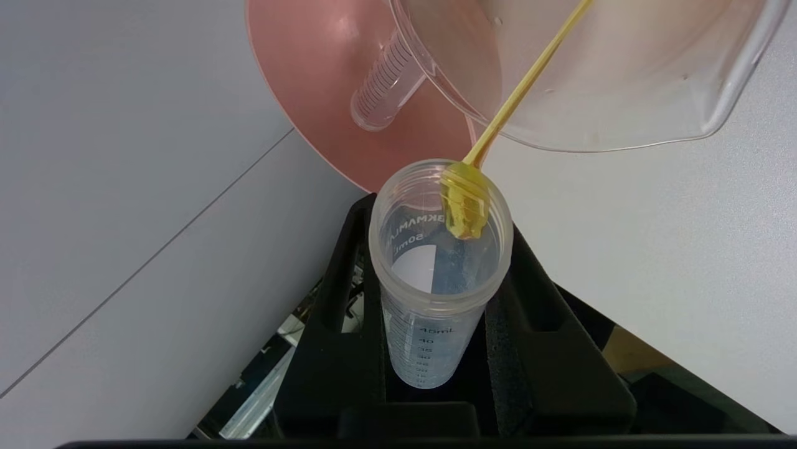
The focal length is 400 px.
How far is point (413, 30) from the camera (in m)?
0.114
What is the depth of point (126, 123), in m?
0.262
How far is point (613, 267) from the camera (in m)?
0.307
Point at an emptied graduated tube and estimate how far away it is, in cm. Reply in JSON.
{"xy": [394, 78], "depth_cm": 21.9}
